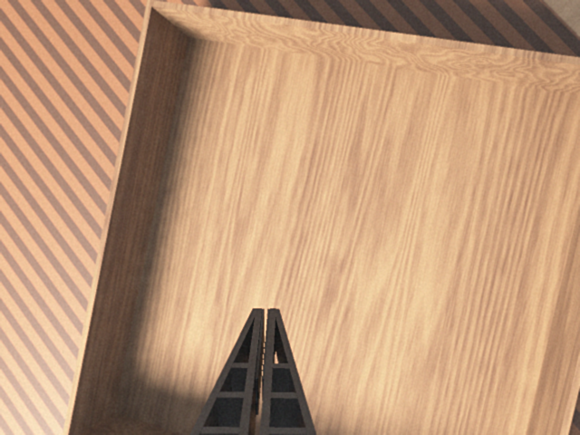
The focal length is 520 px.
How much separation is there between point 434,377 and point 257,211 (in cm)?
14.4

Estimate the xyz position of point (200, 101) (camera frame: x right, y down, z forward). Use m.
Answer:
(-0.057, -0.074, 0.334)

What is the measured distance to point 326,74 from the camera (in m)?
0.316

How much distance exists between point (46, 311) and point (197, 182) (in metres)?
0.143

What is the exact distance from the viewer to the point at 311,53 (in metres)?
0.314

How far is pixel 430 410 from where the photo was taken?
302mm

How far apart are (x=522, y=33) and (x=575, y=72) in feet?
0.184

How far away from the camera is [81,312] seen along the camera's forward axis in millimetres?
356

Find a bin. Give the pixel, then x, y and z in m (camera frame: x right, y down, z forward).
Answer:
(339, 228), at (0.030, 0.007, 0.314)

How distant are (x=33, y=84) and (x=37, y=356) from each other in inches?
7.49

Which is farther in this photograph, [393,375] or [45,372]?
[45,372]

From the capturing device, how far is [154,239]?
1.117 ft

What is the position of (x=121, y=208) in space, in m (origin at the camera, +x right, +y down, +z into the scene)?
(-0.097, -0.005, 0.301)

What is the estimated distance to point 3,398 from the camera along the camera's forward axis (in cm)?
36.9

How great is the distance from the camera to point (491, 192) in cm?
29.5

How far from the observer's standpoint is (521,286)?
11.46 inches

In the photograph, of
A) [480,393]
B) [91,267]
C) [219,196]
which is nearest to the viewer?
[480,393]

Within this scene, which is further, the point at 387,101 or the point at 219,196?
the point at 219,196
